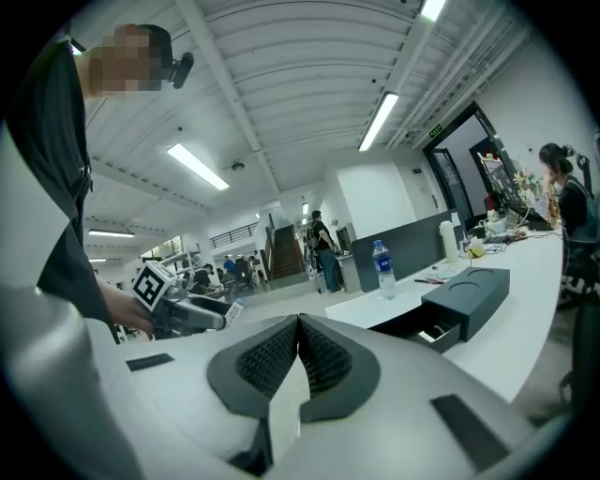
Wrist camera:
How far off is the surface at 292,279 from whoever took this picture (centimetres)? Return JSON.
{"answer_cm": 360.8}

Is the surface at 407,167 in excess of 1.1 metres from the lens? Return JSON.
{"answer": true}

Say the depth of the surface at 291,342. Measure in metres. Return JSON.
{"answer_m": 0.093}

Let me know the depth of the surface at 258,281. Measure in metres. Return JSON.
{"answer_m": 3.512}

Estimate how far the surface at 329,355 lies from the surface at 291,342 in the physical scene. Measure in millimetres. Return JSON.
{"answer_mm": 34}

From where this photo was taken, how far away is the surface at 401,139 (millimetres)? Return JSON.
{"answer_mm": 2237}

